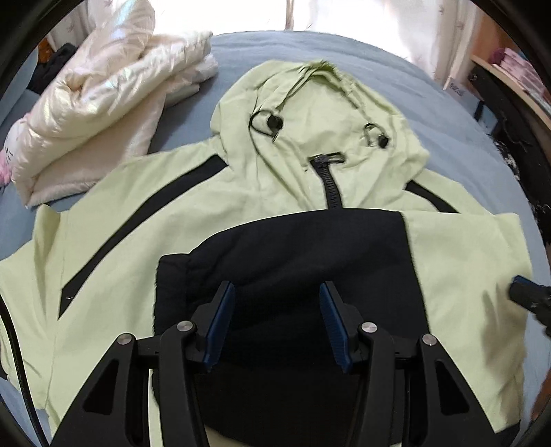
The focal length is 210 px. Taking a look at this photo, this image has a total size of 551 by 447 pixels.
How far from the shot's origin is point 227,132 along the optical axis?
0.17m

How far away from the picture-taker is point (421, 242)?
154 mm

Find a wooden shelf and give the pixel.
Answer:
(509, 79)

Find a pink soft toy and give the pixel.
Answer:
[5, 165]

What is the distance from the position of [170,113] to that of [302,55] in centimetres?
35.3

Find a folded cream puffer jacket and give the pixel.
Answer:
(100, 113)

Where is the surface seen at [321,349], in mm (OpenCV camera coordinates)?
(29, 72, 115)

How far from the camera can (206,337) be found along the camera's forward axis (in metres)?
0.07

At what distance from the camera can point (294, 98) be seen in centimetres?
23.2

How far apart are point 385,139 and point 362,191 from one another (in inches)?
3.25

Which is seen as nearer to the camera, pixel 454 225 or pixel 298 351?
pixel 298 351

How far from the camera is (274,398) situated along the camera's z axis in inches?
3.93

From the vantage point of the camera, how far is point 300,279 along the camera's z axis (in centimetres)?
13.5

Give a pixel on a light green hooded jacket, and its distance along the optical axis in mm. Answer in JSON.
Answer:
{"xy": [285, 193], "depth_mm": 164}

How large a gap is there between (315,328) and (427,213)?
0.15 metres

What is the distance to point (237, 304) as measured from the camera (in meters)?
0.12

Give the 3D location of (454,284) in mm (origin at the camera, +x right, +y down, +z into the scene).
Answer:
(163, 46, 136)

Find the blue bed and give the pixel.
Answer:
(447,113)

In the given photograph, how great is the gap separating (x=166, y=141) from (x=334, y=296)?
9.20 inches

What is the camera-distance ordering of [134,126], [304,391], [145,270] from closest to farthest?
[304,391] → [145,270] → [134,126]

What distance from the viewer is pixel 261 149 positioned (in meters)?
0.18

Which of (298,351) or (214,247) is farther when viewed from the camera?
(214,247)
